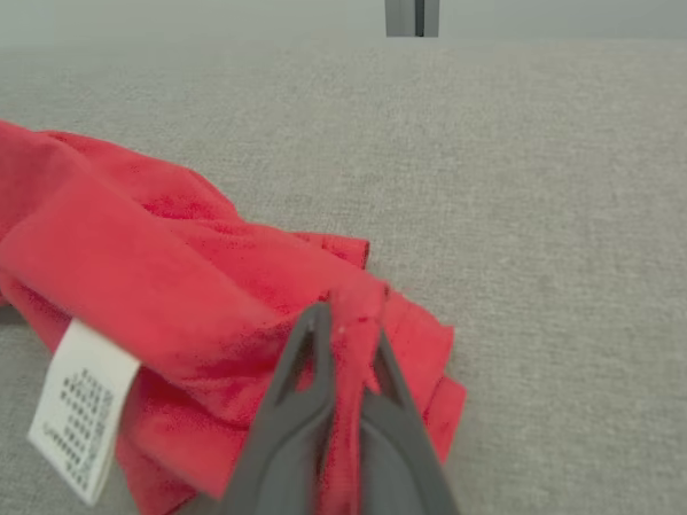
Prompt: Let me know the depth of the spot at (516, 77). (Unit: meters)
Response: ~0.334 meters

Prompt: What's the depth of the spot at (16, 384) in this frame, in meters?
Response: ~0.191 meters

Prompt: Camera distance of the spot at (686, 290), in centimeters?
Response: ~19.4 centimeters

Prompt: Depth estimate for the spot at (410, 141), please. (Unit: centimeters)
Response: ~27.8 centimeters

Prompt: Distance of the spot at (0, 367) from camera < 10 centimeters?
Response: No

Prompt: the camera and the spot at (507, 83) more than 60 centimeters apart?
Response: No

